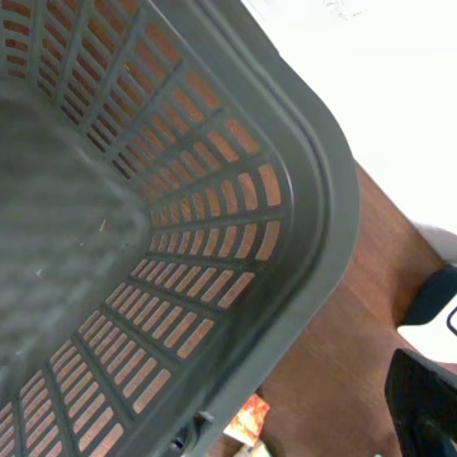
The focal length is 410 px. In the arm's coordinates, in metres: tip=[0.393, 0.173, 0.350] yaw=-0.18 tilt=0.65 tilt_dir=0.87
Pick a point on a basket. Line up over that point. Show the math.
Basket: pixel (67, 182)
Going straight down, the gripper lands at: (66, 293)
Offset right in the image ≈ -0.003 m
Offset up in the image ≈ 0.112 m
Image right, in the arm's axes = (cos(yaw), sin(yaw)) = (cos(-0.18), sin(-0.18)) = (0.984, -0.179)
Image up, in the arm's axes = (-sin(yaw), cos(yaw)) = (0.179, 0.984)
Move = offset right * image right + offset up * image up = -0.003 * (0.984, -0.179) + 0.112 * (0.179, 0.984) = (0.017, 0.111) m
Goal = tip + move = (0.393, 0.173) + (0.017, 0.111) = (0.410, 0.284) m
Length of the move = sqrt(0.017^2 + 0.111^2) = 0.112 m
Lined up already (within 0.02 m)? 0.112 >= 0.02, so no
